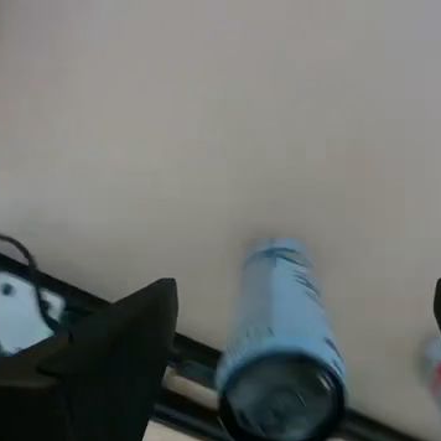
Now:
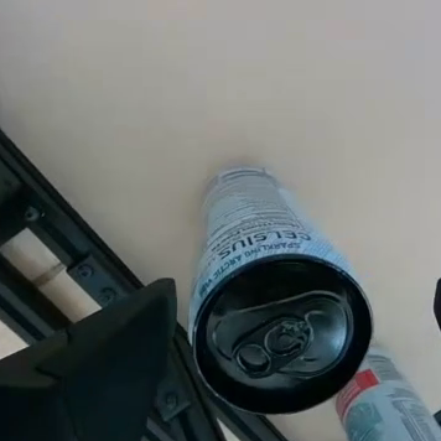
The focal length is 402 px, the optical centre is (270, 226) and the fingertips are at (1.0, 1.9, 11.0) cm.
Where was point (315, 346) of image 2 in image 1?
[307, 409]
